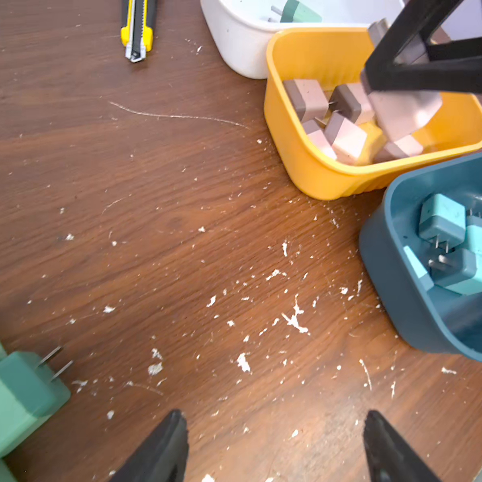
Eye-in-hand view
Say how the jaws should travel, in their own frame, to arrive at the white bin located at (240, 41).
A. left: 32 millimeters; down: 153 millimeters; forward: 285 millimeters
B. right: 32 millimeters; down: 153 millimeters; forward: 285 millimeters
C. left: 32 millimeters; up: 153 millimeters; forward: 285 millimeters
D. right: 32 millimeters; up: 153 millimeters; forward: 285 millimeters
C
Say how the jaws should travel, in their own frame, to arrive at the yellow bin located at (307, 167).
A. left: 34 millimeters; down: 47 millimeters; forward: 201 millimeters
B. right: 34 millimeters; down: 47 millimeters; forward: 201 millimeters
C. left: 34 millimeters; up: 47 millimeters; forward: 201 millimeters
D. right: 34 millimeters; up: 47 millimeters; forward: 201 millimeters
D
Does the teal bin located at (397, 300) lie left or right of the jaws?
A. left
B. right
B
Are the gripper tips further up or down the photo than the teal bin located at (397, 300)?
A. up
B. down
B
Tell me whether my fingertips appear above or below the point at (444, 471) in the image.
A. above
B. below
A
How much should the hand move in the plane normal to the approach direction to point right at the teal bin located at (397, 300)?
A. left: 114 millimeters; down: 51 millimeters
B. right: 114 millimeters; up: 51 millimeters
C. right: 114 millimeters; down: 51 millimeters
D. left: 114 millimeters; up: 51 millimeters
C
